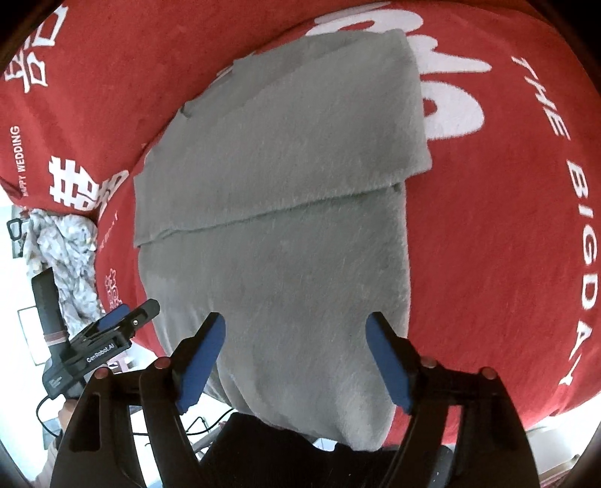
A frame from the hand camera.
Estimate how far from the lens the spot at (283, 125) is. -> 17.5 centimeters
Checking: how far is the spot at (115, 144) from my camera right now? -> 30.3 centimeters
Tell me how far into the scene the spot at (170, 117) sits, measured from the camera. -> 30.7 centimeters
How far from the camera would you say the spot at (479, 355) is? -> 10.0 centimeters
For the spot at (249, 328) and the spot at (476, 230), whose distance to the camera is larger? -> The spot at (249, 328)
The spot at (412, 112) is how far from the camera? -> 11.9 centimeters
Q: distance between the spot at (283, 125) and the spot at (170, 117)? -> 27.6 centimeters
